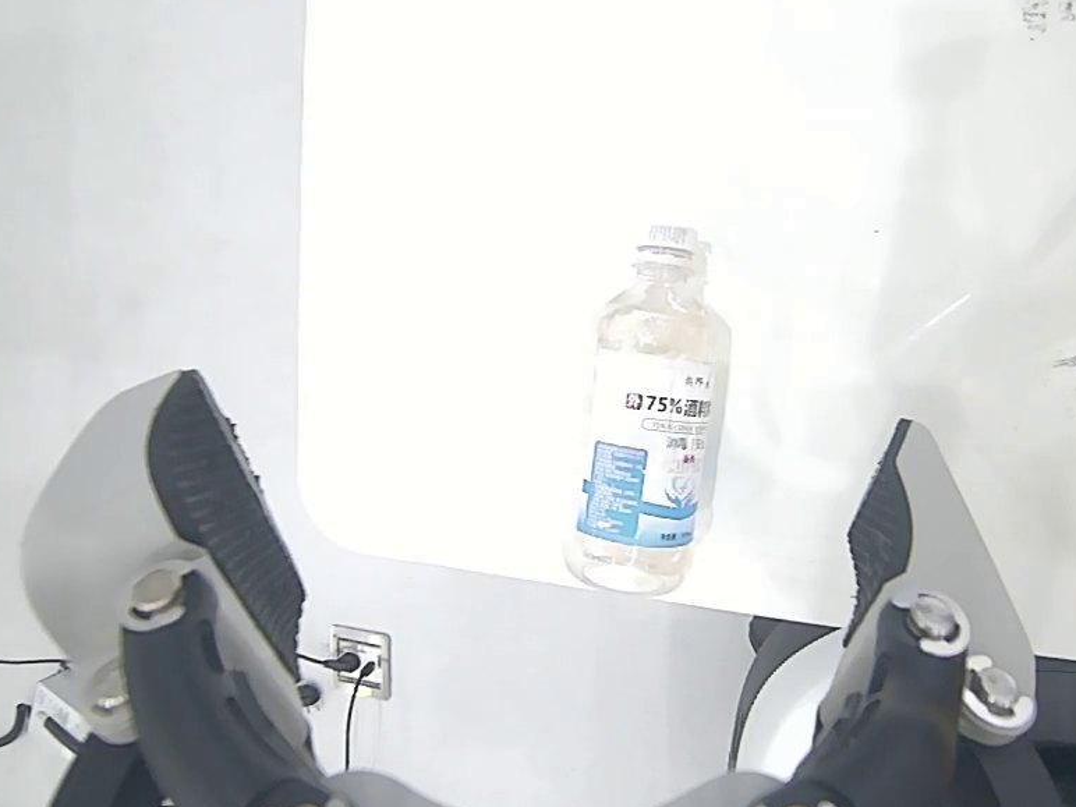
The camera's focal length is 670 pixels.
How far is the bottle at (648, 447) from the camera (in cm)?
32.3
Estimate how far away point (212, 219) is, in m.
1.144
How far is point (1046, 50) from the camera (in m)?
0.307
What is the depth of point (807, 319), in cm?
34.7
